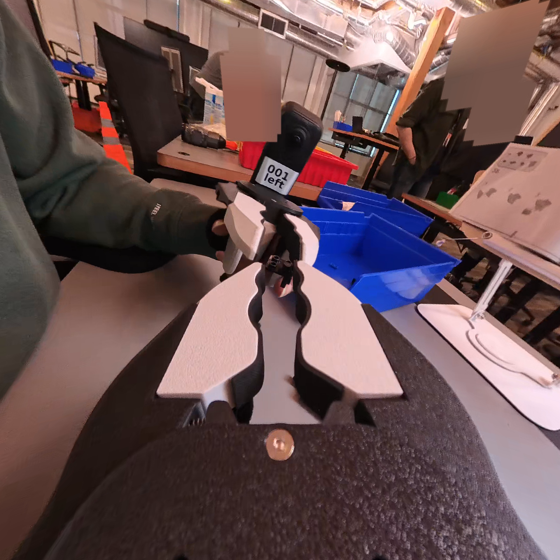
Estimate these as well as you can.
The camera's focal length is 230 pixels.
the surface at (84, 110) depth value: 3467 millimeters.
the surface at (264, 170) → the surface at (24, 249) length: 222 millimeters.
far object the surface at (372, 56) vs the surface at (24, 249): The surface at (372, 56).
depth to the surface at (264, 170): 247 millimeters.
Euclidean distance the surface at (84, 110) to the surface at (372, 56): 5213 millimeters.
